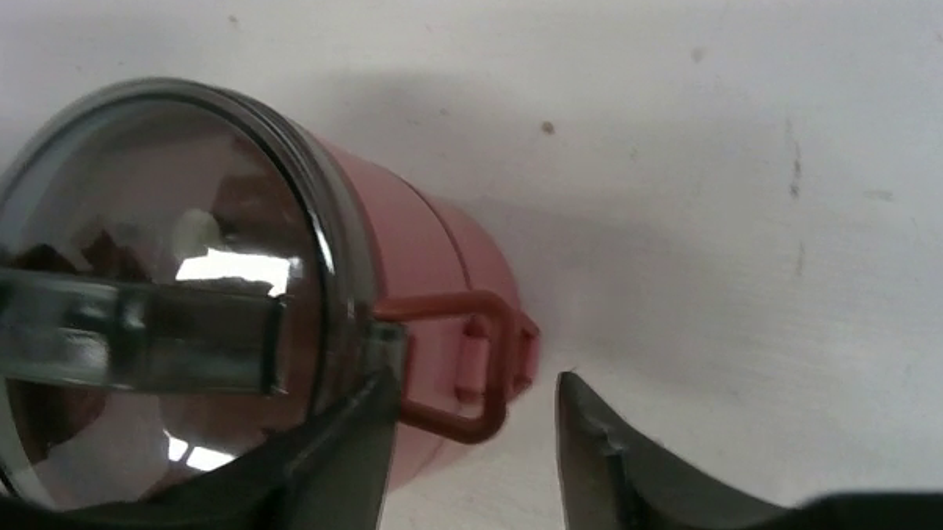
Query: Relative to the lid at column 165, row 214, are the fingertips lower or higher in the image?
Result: lower
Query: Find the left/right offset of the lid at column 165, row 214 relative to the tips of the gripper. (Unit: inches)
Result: 3.7 inches to the left
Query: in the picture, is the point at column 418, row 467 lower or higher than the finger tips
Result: lower
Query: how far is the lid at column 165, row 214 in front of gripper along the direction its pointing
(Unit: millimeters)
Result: 56 millimeters
